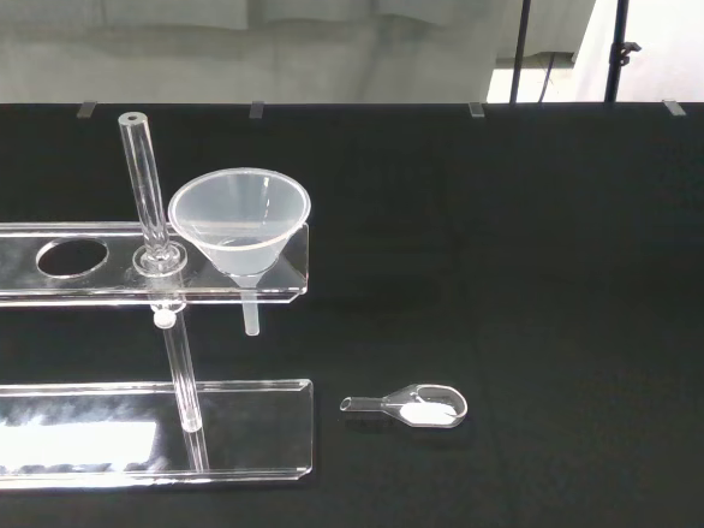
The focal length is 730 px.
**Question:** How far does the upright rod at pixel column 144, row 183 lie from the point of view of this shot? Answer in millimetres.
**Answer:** 449 millimetres

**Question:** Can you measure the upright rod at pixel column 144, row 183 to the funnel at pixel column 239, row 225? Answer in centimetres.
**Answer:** 7.6 centimetres

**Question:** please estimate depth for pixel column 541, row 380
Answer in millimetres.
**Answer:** 658 millimetres

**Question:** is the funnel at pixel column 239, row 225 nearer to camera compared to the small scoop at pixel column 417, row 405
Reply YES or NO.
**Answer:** YES

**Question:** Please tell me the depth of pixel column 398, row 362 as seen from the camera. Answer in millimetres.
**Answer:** 670 millimetres

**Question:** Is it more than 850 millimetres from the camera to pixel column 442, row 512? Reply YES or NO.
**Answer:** NO

